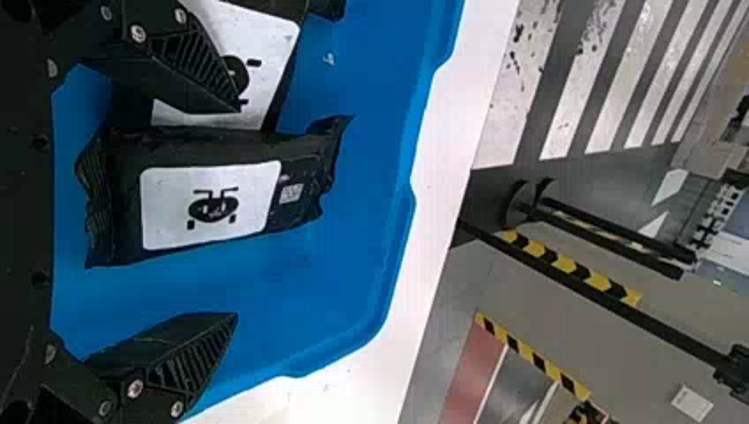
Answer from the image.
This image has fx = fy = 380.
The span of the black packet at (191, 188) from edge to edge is 6 cm.
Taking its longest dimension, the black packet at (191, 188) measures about 13 cm.
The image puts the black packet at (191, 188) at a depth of 17 cm.
